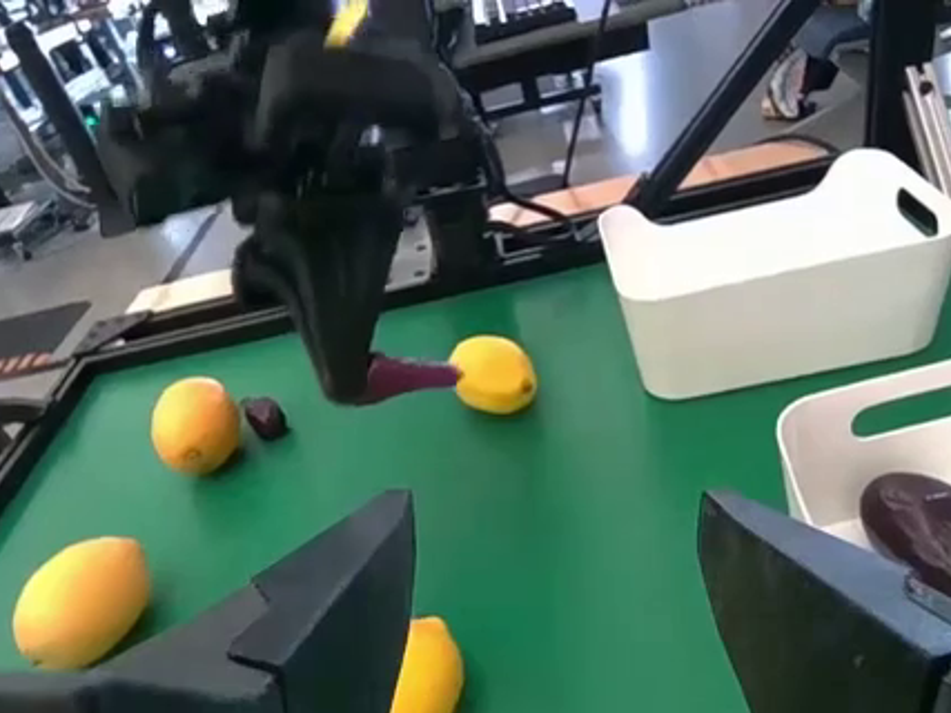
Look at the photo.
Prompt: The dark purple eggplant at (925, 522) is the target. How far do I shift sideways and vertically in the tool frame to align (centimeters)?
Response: It's 16 cm to the right and 9 cm down.

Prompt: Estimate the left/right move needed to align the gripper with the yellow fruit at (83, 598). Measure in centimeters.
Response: 23 cm to the left.

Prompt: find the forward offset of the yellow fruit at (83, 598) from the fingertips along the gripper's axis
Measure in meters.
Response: About 0.22 m along the axis.

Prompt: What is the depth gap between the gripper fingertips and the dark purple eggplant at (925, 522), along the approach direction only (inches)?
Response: 7 in or so.

